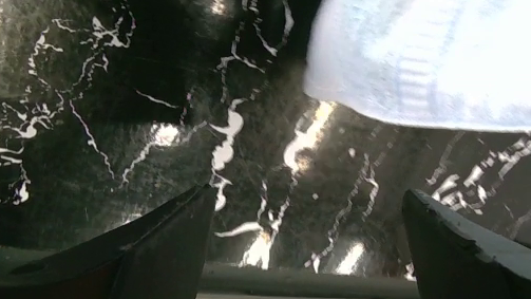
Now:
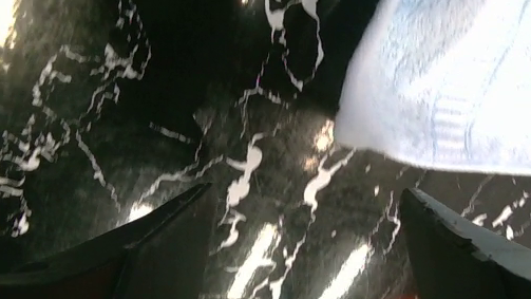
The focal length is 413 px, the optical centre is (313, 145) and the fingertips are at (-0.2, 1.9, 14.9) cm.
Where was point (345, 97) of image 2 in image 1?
[312, 57]
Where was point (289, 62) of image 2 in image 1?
[262, 29]
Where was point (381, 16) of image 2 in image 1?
out of view
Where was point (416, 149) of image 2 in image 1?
[383, 107]
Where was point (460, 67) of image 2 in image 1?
[417, 28]
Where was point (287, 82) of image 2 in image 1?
[261, 48]
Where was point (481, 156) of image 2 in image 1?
[446, 114]
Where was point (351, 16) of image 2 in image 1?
out of view
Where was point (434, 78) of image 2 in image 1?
[395, 41]
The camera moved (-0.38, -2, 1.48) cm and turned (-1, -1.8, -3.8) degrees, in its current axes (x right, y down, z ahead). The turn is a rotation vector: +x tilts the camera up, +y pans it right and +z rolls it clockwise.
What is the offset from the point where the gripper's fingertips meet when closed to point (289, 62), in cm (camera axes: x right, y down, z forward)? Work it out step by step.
In image 1: (262, 29)
Lens distortion: small
With the camera's turn undone = (262, 29) rotated by (1, 1.8, 3.8) degrees = (283, 19)
Disparity in y = 19 − 62 = -43 px
Pixels from centre = 19 − 145 = -126 px
Depth = (focal length × move down − pixels from centre × move ahead) / disparity = (413 × (-2) − (-126) × 1.48) / (-43) = (-826 − (-186.48)) / (-43) = -639.52 / (-43) = 14.9 cm
Right of the camera = (x − centre x) × depth / focal length = (289 − 313) × 14.9 / 413 = -0.9 cm
Down from the camera = (y − centre y) × depth / focal length = (62 − 145) × 14.9 / 413 = -3.0 cm
From the fingertips = (right, down, depth) − fingertips = (-0.9, -3.0, 14.9) − (-0.2, 1.9, 14.9) = (-0.7, -4.9, 0.0) cm
Would the fingertips close on that exact spot? no
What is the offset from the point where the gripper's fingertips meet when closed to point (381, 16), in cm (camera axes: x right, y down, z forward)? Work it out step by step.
In image 1: out of view, so can't triangulate
Estimated depth ≈ 14.6 cm
Right of the camera = (x − centre x) × depth / focal length = (381 − 313) × 14.6 / 413 = 2.4 cm
Down from the camera = (y − centre y) × depth / focal length = (16 − 145) × 14.6 / 413 = -4.6 cm
From the fingertips = (right, down, depth) − fingertips = (2.4, -4.6, 14.6) − (-0.2, 1.9, 14.9) = (2.6, -6.5, -0.3) cm
Would the fingertips close on that exact spot? no
